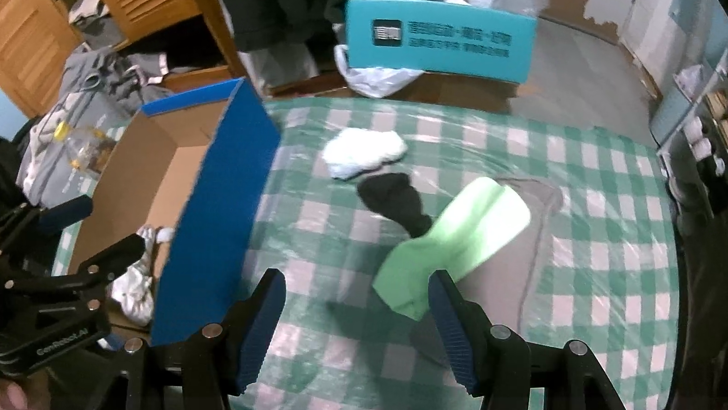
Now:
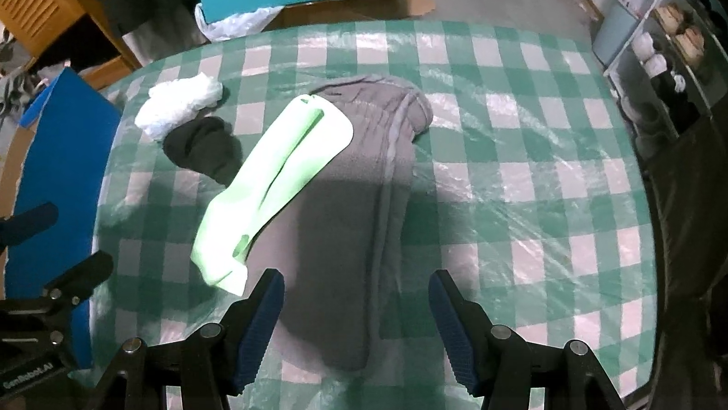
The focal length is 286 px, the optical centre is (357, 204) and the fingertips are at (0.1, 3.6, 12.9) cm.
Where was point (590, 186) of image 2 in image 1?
[642, 262]
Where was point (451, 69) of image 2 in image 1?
[567, 167]
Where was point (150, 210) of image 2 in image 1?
[326, 238]
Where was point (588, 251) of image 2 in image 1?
[636, 307]
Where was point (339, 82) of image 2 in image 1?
[518, 177]
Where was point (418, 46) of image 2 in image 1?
[548, 146]
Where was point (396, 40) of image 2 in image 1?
[534, 138]
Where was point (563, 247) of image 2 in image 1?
[621, 303]
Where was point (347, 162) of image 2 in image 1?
[522, 236]
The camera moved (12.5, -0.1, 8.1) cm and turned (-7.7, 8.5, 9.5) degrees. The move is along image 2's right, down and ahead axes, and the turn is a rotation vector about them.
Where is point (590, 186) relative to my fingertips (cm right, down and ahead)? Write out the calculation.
Same point in image 1: (642, 262)
Lens distortion: too large to triangulate
Depth by eye: about 20.0 cm
Right of the camera: about 21.9 cm
Down from the camera: about -1.7 cm
Offset = (right, down, depth) - fingertips = (21.9, -1.7, 20.0) - (0.1, 3.6, 12.9) = (21.8, -5.3, 7.1) cm
Between the fingers? no
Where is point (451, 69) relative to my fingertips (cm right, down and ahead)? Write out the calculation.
Same point in image 1: (567, 167)
Lens distortion: too large to triangulate
Depth by eye: about 24.3 cm
Right of the camera: about 9.2 cm
Down from the camera: about -13.0 cm
Offset = (right, down, depth) - fingertips = (9.2, -13.0, 24.3) - (0.1, 3.6, 12.9) = (9.1, -16.6, 11.4) cm
Between the fingers? no
